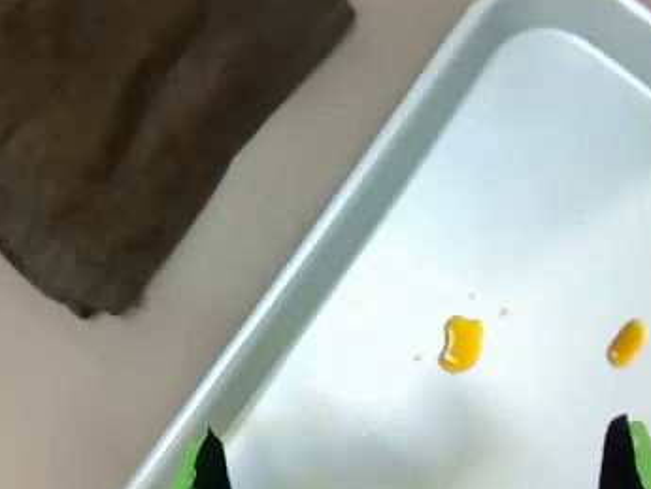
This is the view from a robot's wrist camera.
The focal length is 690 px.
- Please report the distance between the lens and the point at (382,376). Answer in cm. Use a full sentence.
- The point at (382,376) lies at roughly 24 cm from the camera.
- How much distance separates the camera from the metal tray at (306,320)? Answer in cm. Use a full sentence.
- The distance between the camera and the metal tray at (306,320) comes out to 24 cm.
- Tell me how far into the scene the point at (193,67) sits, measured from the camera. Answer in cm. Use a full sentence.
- The point at (193,67) has a depth from the camera of 25 cm.
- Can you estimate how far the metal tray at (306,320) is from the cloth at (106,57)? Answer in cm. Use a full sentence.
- The straight-line distance between the cloth at (106,57) and the metal tray at (306,320) is 12 cm.
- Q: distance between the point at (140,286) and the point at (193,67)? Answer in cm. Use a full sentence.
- Between the point at (140,286) and the point at (193,67), the distance is 8 cm.
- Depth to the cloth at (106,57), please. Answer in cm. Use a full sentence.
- The cloth at (106,57) has a depth from the camera of 25 cm.
